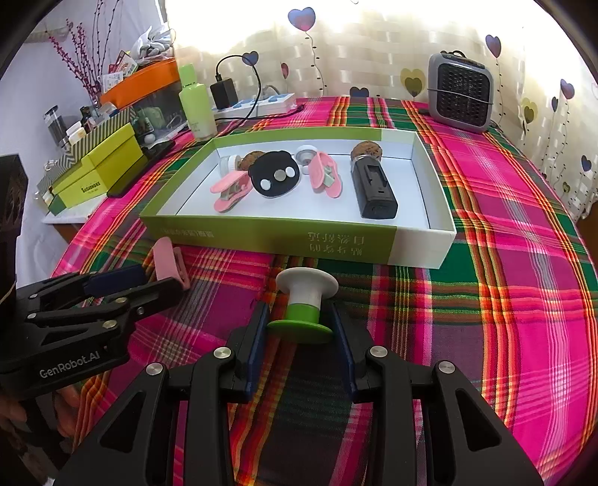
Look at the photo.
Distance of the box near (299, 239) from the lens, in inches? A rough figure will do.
6 in.
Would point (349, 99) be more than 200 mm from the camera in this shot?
Yes.
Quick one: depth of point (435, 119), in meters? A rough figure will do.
0.29 m.
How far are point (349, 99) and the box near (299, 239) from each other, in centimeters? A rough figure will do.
43 cm.
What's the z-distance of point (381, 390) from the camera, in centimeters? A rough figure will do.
6 cm.
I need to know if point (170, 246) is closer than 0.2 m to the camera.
Yes.
